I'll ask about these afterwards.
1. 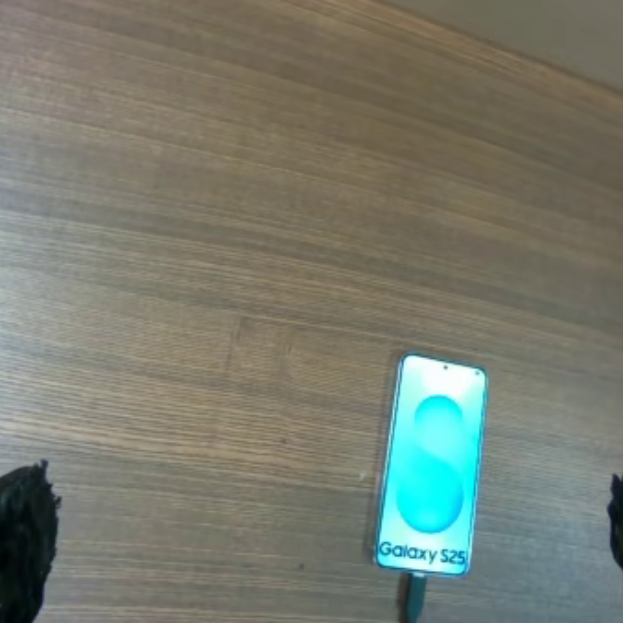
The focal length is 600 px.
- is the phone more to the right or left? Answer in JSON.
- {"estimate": "right"}
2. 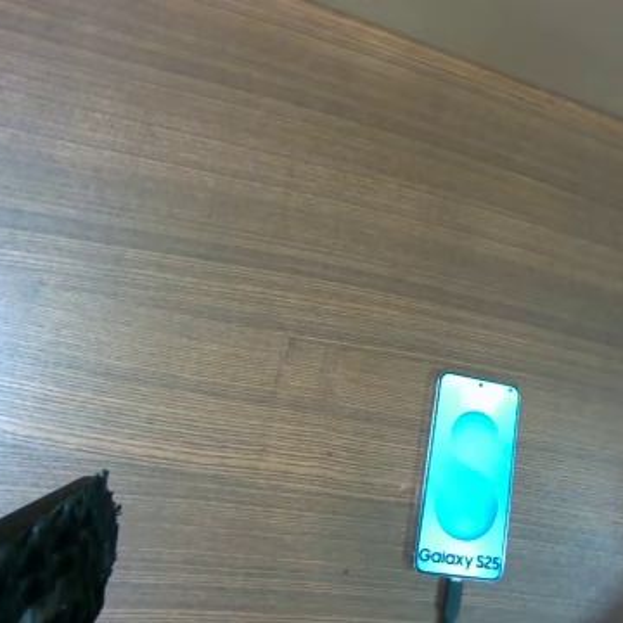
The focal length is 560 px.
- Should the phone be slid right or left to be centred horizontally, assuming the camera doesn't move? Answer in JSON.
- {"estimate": "left"}
